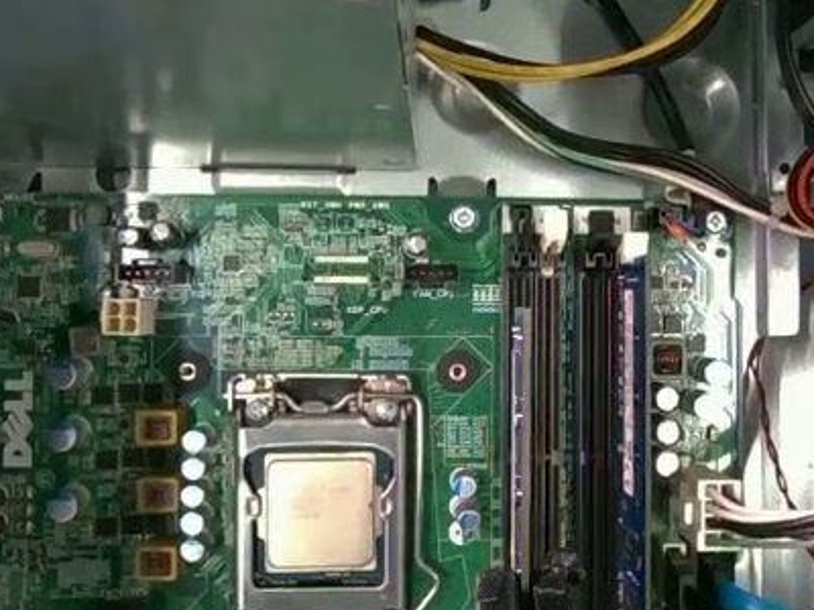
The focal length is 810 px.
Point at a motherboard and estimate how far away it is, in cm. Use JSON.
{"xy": [222, 440], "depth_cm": 22.2}
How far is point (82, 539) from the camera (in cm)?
22.2
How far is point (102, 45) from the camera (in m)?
0.124
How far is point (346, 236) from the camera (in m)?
0.228
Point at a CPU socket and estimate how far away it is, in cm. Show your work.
Location: (326, 440)
Edge pixels: (239, 503), (405, 503)
Apparent size = 405 - 239 = 166 px
Real size: about 4.5 cm
Distance = focal length * real size / apparent size = 810 * 4.5 / 166 = 22.0 cm
